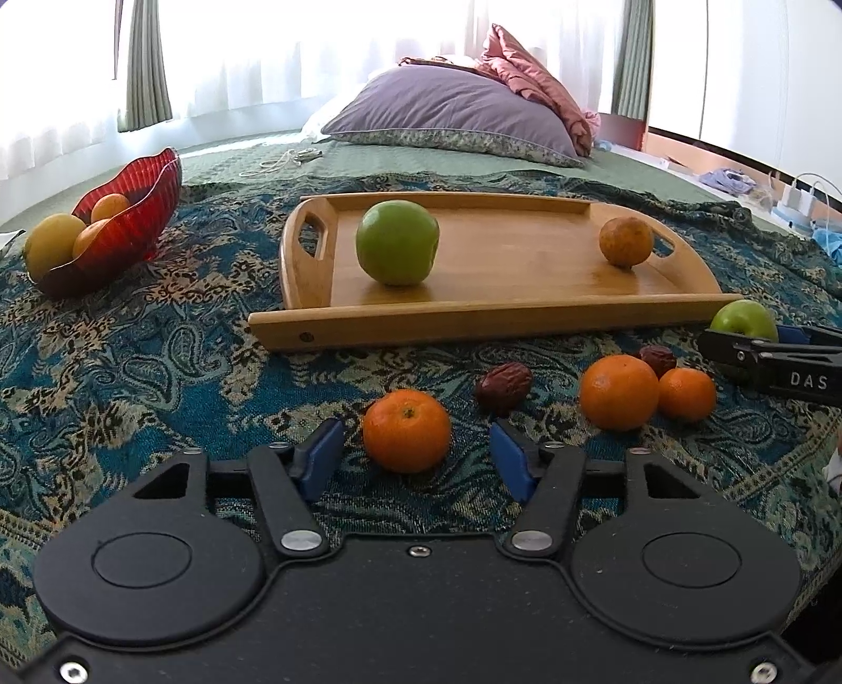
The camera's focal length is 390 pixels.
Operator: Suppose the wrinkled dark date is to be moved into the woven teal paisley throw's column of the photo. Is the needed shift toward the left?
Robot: yes
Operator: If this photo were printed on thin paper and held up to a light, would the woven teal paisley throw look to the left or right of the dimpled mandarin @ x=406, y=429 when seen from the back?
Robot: right
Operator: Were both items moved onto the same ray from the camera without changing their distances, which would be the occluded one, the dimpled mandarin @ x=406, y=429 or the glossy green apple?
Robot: the glossy green apple
